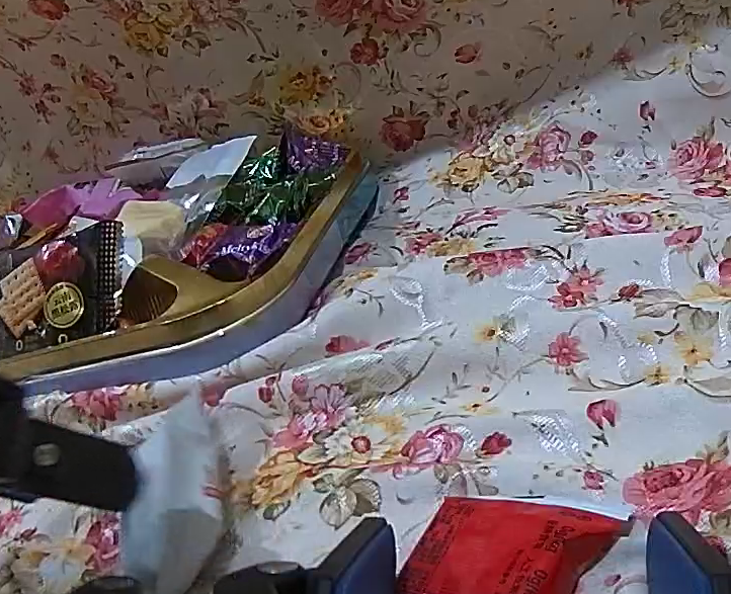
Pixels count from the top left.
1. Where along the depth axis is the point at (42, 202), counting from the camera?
41.7 centimeters
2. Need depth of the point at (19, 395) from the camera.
14.3 centimeters
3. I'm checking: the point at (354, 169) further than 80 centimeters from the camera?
nope
